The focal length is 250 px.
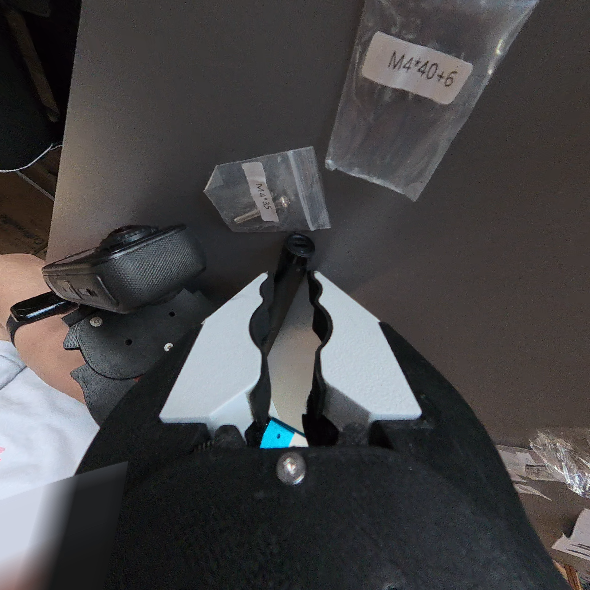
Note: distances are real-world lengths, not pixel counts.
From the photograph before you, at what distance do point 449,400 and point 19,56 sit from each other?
108.0 centimetres

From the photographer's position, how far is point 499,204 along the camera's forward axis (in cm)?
9.5

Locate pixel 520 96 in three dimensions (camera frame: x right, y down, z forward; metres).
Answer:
(0.066, -0.058, 0.072)

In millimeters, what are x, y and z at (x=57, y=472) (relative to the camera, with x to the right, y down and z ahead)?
(-262, 196, 272)

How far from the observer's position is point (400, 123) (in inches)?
3.37

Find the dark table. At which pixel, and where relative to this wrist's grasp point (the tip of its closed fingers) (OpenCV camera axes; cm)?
(191, 96), offset (-4.1, -6.8, -5.2)

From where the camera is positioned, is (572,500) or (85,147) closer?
(85,147)

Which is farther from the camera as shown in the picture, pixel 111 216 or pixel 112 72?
pixel 111 216

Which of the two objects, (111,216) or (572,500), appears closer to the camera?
(111,216)

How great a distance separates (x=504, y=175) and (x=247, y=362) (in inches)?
4.32

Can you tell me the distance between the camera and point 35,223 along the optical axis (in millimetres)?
1746

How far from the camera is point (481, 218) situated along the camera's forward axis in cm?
10.1

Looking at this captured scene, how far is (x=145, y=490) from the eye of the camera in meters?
0.047

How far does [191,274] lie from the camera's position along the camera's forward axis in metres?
0.105

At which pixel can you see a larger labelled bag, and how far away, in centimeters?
(405, 105), 8.2 centimeters

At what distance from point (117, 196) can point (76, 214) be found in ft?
0.201

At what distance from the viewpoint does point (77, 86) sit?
11.4 cm

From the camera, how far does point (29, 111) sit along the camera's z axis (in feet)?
2.278

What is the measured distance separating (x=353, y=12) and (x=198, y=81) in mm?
60

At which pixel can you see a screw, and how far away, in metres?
(283,202), 0.120 metres
